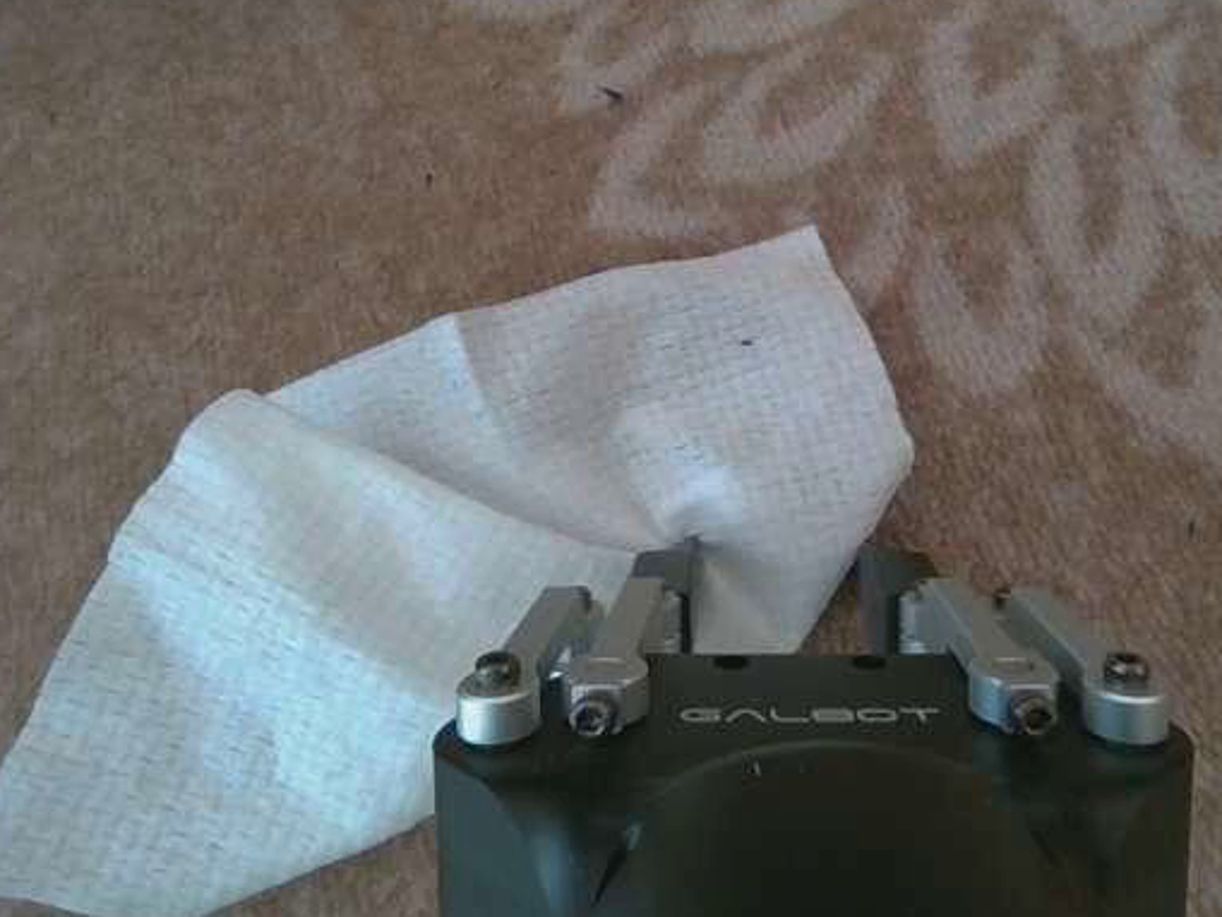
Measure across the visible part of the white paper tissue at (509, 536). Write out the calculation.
Physical size ≈ 20.8 cm
Opposite edges: (23, 731), (888, 385)
Apparent size = √((888 − 23)² + (731 − 385)²) = 932 px
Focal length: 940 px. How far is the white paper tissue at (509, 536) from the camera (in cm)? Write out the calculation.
Distance = focal length × physical size / apparent size = 940 × 20.8 / 932 = 21.0 cm
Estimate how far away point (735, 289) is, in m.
0.240
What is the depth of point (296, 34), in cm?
29.3
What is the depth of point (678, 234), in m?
0.259
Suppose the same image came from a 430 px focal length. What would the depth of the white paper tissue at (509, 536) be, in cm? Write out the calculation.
Distance = focal length × physical size / apparent size = 430 × 20.8 / 932 = 9.6 cm
